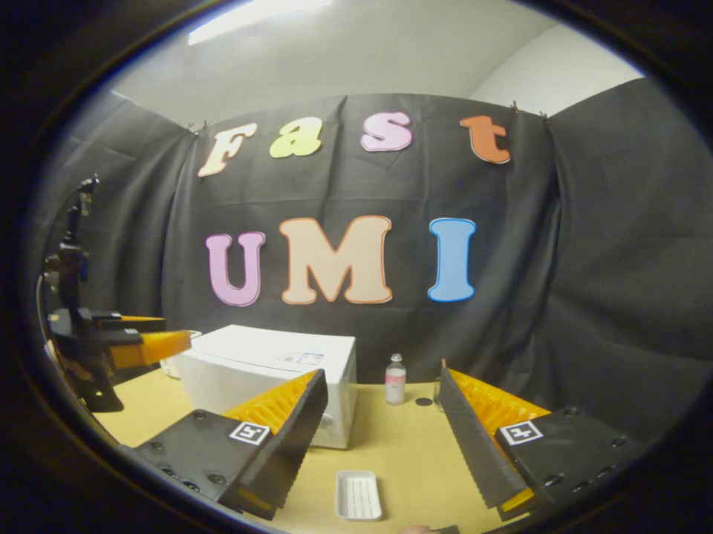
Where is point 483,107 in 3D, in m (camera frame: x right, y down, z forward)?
(0.540, -0.848, 0.733)

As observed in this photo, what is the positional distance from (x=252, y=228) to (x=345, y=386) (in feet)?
2.26

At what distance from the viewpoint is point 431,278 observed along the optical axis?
0.76 m

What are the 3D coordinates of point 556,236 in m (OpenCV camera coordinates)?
(0.753, -0.139, 0.661)

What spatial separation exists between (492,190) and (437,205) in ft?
0.78

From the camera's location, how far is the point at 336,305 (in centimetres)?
78.3

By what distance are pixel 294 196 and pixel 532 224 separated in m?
0.88

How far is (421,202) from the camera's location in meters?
0.77

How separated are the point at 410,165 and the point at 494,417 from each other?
0.88 m

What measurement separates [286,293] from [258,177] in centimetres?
52.9

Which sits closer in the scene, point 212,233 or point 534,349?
point 534,349

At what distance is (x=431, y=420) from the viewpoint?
0.52 metres

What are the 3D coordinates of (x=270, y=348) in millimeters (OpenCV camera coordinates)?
(-225, 233, 547)

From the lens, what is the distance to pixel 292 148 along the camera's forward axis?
835 millimetres

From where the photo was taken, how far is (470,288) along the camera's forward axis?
0.74m

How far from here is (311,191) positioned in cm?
81.2

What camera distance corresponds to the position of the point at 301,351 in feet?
1.82

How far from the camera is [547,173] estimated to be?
656 millimetres

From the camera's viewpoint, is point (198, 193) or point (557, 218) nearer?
point (557, 218)

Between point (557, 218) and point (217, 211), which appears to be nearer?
point (557, 218)

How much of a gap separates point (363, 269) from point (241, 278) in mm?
455
